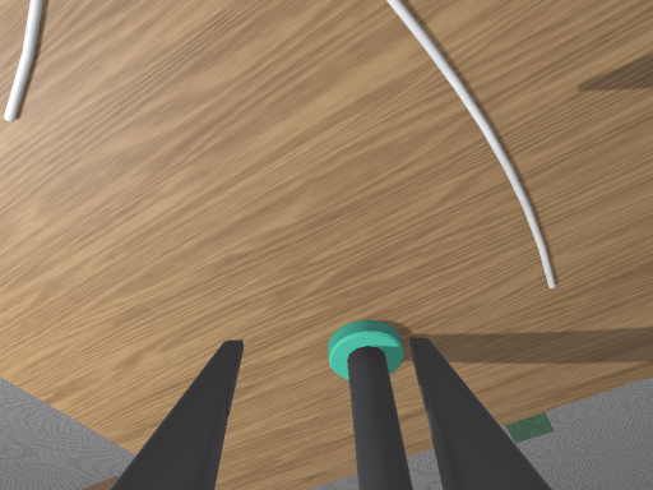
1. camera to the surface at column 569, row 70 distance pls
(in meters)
0.301 m.
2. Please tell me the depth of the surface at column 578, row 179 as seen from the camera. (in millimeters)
354 mm.
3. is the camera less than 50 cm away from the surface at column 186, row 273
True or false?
True.
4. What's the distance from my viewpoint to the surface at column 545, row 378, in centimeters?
51.7 cm.
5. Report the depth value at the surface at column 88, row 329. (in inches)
17.2 in.
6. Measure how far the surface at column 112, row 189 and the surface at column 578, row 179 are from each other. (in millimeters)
425 mm.
